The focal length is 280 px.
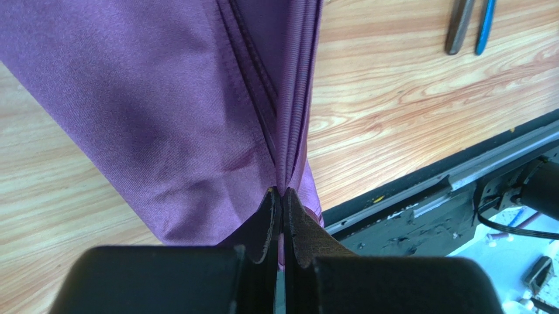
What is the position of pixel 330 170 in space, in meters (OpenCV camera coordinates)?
(0.034, 0.008, 0.208)

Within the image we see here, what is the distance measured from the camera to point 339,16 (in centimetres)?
16.0

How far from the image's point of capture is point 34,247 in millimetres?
137

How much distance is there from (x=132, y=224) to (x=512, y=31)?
32.4cm

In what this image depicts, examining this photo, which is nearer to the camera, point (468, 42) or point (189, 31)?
point (189, 31)

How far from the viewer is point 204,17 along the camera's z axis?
130 millimetres

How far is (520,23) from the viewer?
239 mm

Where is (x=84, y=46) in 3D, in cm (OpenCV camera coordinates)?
(-7.9, -4.5, 11.1)

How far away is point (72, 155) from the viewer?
128 millimetres

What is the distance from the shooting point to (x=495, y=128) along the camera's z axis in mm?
295

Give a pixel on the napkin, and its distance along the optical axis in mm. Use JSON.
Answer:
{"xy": [197, 98], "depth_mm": 142}

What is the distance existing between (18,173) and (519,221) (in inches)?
22.94

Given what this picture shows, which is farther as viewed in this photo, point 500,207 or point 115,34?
point 500,207

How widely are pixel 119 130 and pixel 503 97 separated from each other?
331 millimetres

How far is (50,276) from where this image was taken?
0.479 feet

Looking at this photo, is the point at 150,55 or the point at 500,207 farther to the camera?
the point at 500,207

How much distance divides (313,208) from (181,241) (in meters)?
0.092

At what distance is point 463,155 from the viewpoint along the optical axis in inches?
11.64
